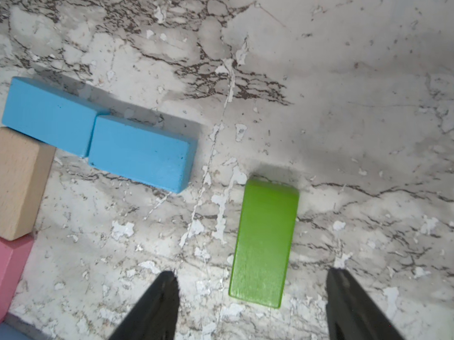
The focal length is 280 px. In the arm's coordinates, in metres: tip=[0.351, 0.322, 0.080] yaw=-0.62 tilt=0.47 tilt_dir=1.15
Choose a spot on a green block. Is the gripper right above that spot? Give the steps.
Green block: pixel (270, 201)
Spot straight below the gripper: (258, 230)
Error right in the image ≈ 0.007 m
Error up in the image ≈ 0.015 m
Image right, in the arm's axes = (cos(yaw), sin(yaw)) = (cos(-0.62), sin(-0.62)) = (0.814, -0.581)
Image up, in the arm's axes = (-sin(yaw), cos(yaw)) = (0.581, 0.814)
Move = error right · image right + error up · image up = 0.007 · (0.814, -0.581) + 0.015 · (0.581, 0.814) = (0.014, 0.008) m
Goal = tip + move = (0.351, 0.322) + (0.014, 0.008) = (0.365, 0.330) m
Length of the move = √(0.014² + 0.008²) = 0.016 m
Lined up (within 0.02 m)? 0.016 < 0.02, so yes
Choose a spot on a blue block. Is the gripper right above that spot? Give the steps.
Blue block: pixel (54, 116)
Spot straight below the gripper: (258, 230)
Error right in the image ≈ -0.122 m
Error up in the image ≈ 0.057 m
Image right, in the arm's axes = (cos(yaw), sin(yaw)) = (cos(-0.62), sin(-0.62)) = (0.814, -0.581)
Image up, in the arm's axes = (-sin(yaw), cos(yaw)) = (0.581, 0.814)
Move = error right · image right + error up · image up = -0.122 · (0.814, -0.581) + 0.057 · (0.581, 0.814) = (-0.066, 0.117) m
Goal = tip + move = (0.351, 0.322) + (-0.066, 0.117) = (0.285, 0.439) m
Length of the move = √((-0.066)² + 0.117²) = 0.134 m
Lined up (within 0.02 m)? 0.134 ≥ 0.02, so no
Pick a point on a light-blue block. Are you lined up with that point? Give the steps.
Light-blue block: pixel (148, 155)
Spot straight below the gripper: (258, 230)
Error right in the image ≈ -0.062 m
Error up in the image ≈ 0.037 m
Image right, in the arm's axes = (cos(yaw), sin(yaw)) = (cos(-0.62), sin(-0.62)) = (0.814, -0.581)
Image up, in the arm's axes = (-sin(yaw), cos(yaw)) = (0.581, 0.814)
Move = error right · image right + error up · image up = -0.062 · (0.814, -0.581) + 0.037 · (0.581, 0.814) = (-0.029, 0.066) m
Goal = tip + move = (0.351, 0.322) + (-0.029, 0.066) = (0.322, 0.388) m
Length of the move = √((-0.029)² + 0.066²) = 0.072 m
Lined up (within 0.02 m)? 0.072 ≥ 0.02, so no
